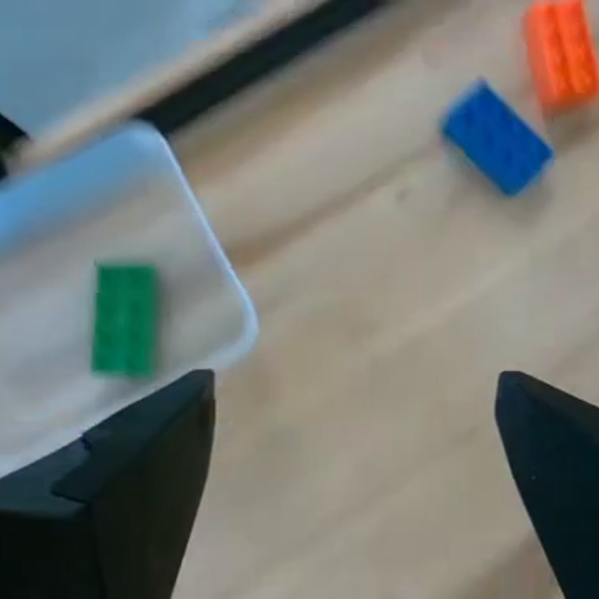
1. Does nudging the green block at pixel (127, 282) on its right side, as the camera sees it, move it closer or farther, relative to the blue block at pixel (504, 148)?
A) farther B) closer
A
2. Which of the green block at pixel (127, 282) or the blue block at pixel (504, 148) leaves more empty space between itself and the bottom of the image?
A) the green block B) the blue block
B
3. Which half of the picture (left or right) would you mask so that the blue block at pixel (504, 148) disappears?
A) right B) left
A
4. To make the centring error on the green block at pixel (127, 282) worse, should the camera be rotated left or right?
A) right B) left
A
